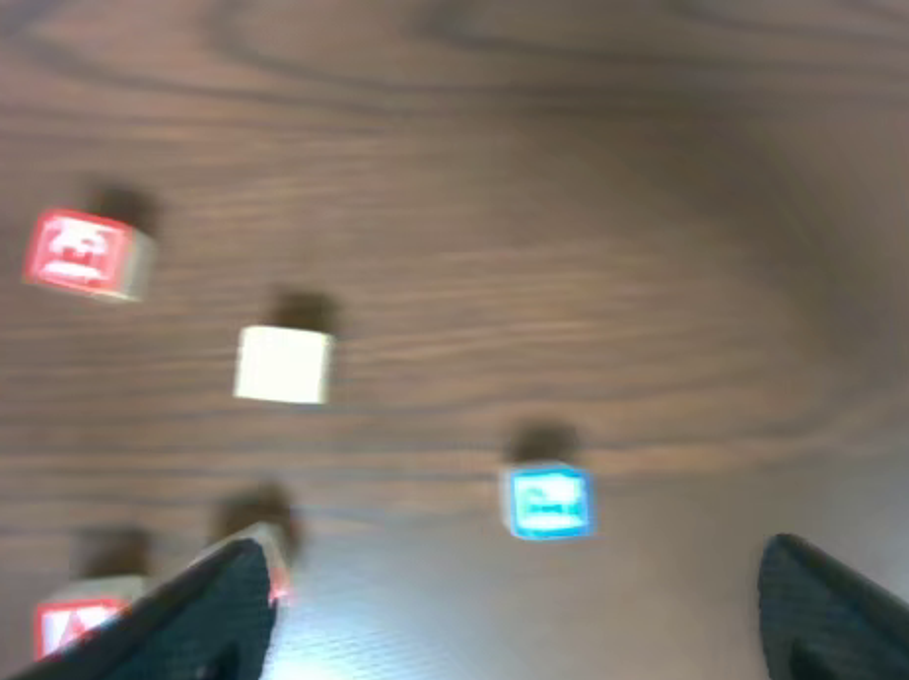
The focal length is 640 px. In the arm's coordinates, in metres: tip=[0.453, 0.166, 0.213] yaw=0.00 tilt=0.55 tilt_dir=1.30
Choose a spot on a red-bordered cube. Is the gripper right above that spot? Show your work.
Red-bordered cube: pixel (87, 259)
Where the gripper would land: (434, 467)
Offset right in the picture: about -0.147 m
Offset up in the picture: about 0.088 m
Picture right, in the arm's axes = (cos(yaw), sin(yaw)) = (cos(0.00), sin(0.00)) = (1.000, 0.000)
Picture up, in the arm's axes = (-sin(yaw), cos(yaw)) = (0.000, 1.000)
Move = offset right * picture right + offset up * picture up = -0.147 * (1.000, 0.000) + 0.088 * (0.000, 1.000) = (-0.147, 0.088) m
Goal = tip + move = (0.453, 0.166) + (-0.147, 0.088) = (0.306, 0.254) m
Length of the move = sqrt((-0.147)^2 + 0.088^2) = 0.171 m
Lined up (within 0.02 m)? 0.171 >= 0.02, so no
